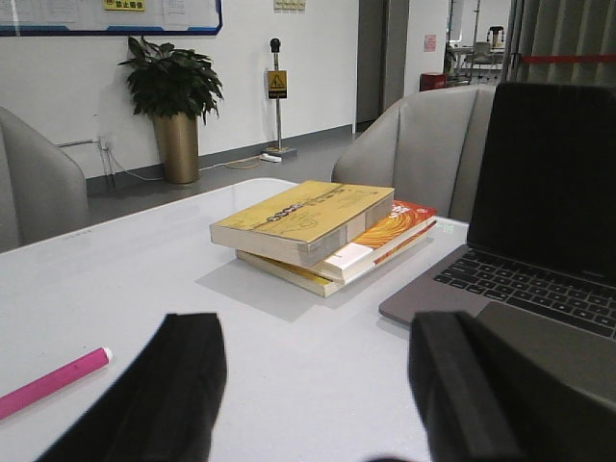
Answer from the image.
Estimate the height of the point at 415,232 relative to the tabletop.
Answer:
roughly 26 mm
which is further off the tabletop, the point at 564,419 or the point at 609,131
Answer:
the point at 564,419
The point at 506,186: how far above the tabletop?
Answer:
roughly 93 mm
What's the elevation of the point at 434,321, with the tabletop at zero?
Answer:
roughly 204 mm
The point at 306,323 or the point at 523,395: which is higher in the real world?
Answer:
the point at 523,395
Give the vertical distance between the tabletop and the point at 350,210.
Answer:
roughly 72 mm
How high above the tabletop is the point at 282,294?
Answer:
roughly 0 mm
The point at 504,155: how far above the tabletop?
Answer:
roughly 129 mm
